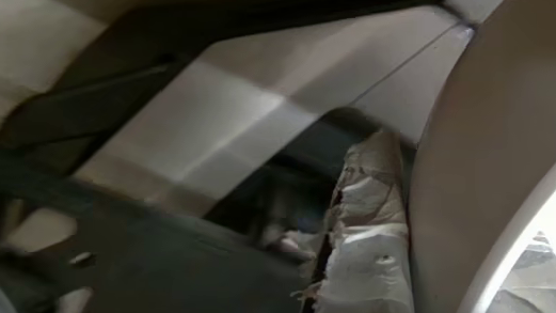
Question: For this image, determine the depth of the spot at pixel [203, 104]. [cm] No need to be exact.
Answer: Estimated at 48 cm.

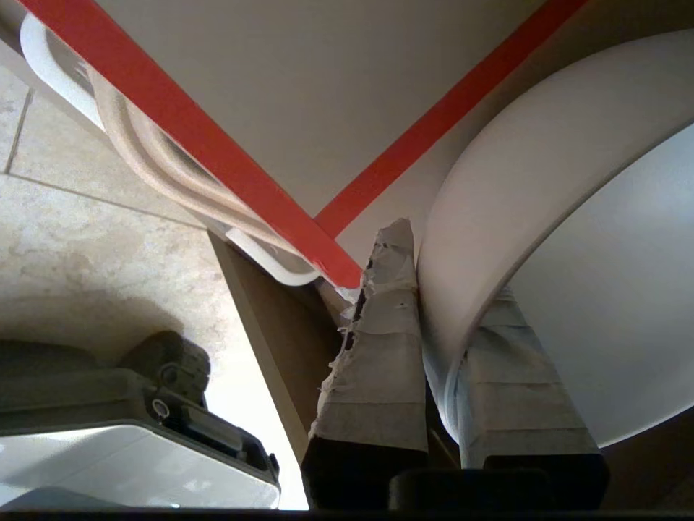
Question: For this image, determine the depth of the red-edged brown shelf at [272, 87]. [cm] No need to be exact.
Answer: Estimated at 11 cm.

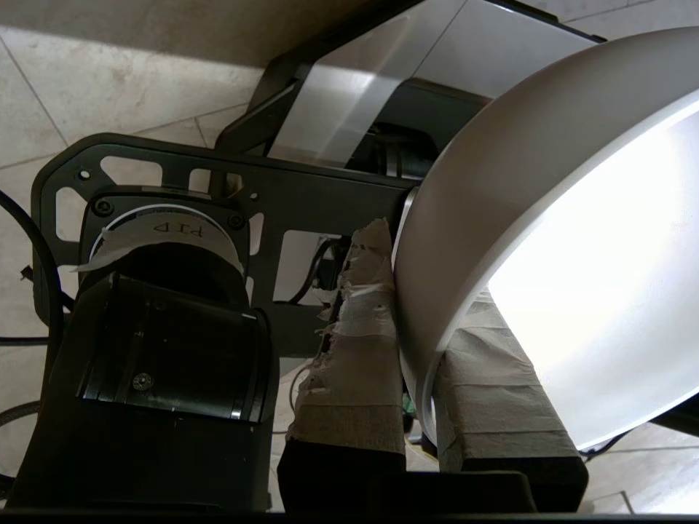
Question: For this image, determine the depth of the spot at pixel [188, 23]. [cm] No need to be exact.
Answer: Estimated at 63 cm.

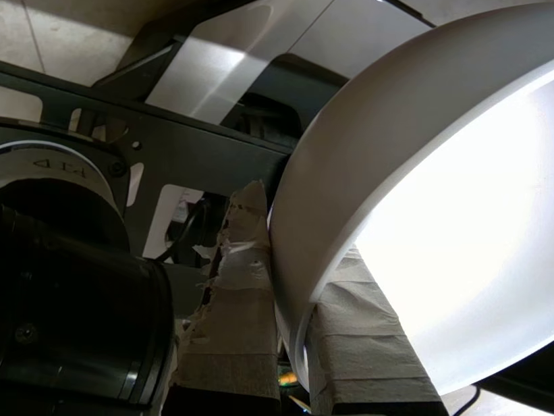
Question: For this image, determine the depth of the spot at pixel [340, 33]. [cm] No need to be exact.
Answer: Estimated at 49 cm.

